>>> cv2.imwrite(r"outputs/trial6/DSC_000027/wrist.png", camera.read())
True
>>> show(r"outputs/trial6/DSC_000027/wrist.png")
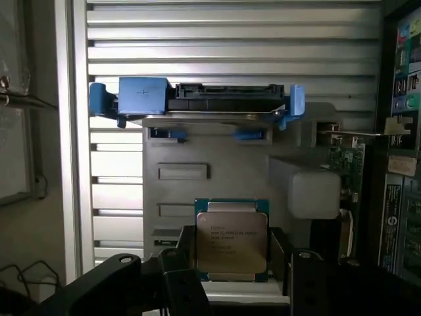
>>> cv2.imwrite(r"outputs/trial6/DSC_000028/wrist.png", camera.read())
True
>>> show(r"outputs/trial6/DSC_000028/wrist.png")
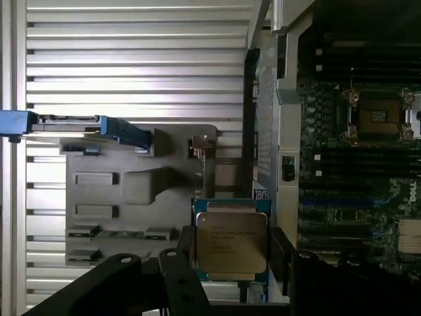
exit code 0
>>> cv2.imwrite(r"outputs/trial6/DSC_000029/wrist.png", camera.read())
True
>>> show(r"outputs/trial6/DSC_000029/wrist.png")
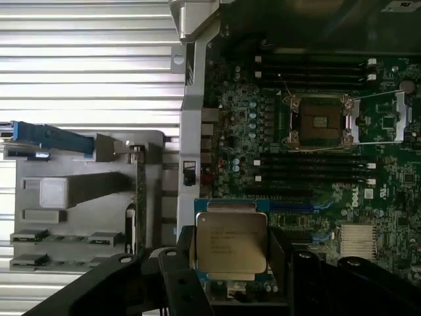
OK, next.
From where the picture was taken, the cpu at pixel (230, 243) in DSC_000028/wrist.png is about 14cm away.
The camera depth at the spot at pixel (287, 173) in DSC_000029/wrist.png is 35cm.
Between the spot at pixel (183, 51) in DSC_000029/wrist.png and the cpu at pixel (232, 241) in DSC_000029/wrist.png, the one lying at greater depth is the spot at pixel (183, 51) in DSC_000029/wrist.png.
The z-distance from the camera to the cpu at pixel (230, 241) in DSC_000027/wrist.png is 14cm.
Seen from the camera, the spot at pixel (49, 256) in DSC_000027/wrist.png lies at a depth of 119cm.
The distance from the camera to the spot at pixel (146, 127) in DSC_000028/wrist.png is 37cm.
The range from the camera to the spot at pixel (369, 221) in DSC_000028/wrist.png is 35cm.
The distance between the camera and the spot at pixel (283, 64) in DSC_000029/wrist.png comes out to 35cm.
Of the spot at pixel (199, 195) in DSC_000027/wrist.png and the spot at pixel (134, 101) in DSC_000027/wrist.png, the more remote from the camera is the spot at pixel (199, 195) in DSC_000027/wrist.png.
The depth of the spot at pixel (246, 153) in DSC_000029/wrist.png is 36cm.
